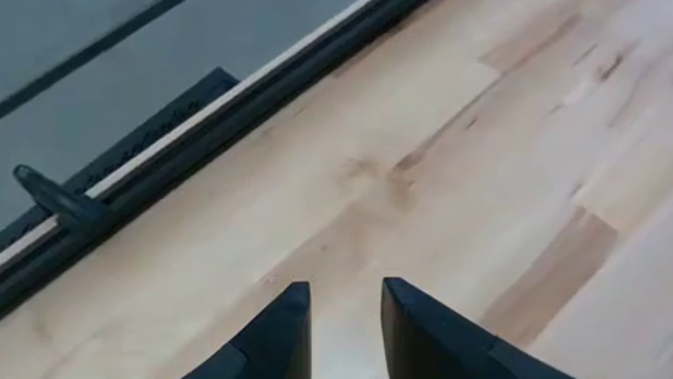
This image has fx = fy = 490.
What's the camera depth reading for pixel (613, 132)?
1. 16 cm 2. 34 cm 3. 74 cm 4. 7 cm
Answer: 2
How much farther away does pixel (613, 198) sit than pixel (418, 346)?
1. 11 cm 2. 23 cm 3. 3 cm 4. 5 cm
Answer: 2
How far does pixel (567, 125) lie from the point of view of this shot?
1. 72 cm 2. 34 cm 3. 321 cm 4. 153 cm
Answer: 2
Give the depth of pixel (140, 110) relative to the camera.
1. 329 cm 2. 157 cm
Answer: 2
Calculate the distance from pixel (613, 132) to pixel (613, 198).
1. 1 cm 2. 5 cm 3. 3 cm 4. 2 cm
Answer: 2
How much distance separates the camera from pixel (245, 53)?
1. 169 cm 2. 79 cm
Answer: 1
camera to pixel (648, 107) distance pls
1. 21 cm 2. 35 cm 3. 12 cm
Answer: 2
How far do you reckon pixel (648, 107) is from pixel (245, 53)?
1. 150 cm 2. 322 cm
Answer: 1
